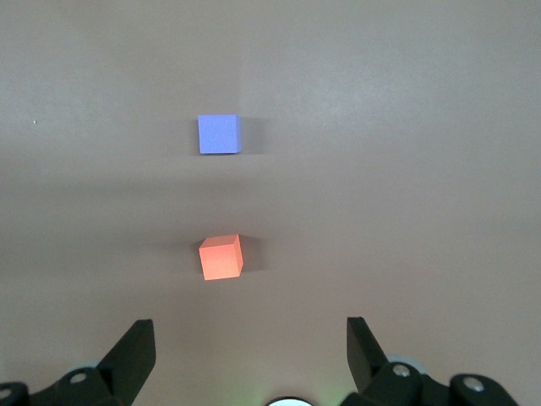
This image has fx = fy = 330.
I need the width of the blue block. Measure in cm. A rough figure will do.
6

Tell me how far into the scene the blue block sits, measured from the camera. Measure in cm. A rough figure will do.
52

